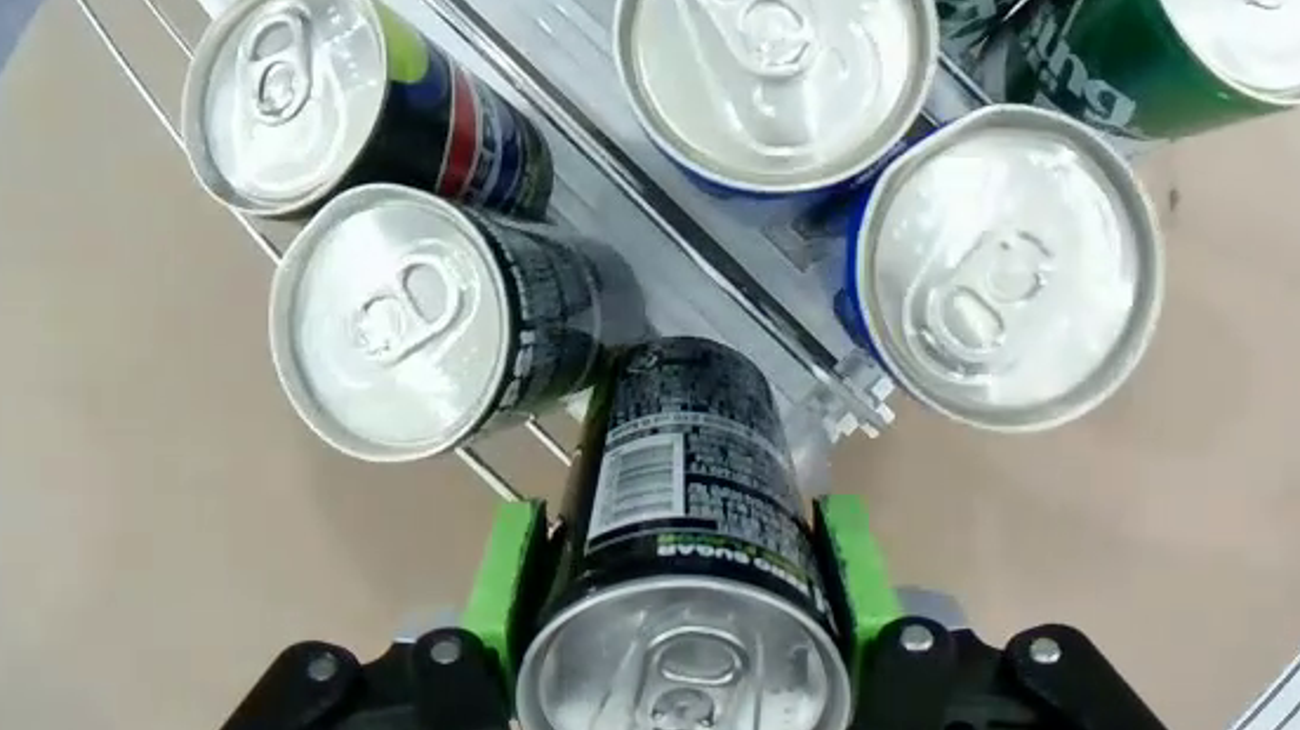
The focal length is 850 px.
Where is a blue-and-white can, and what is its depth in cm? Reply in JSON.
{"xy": [778, 15], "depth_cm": 13.2}
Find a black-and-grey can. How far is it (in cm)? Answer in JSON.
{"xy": [432, 321], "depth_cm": 15.1}
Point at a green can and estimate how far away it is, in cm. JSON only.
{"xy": [1211, 10], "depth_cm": 12.4}
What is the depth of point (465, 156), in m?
0.190
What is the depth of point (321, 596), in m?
0.289
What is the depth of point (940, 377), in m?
0.130
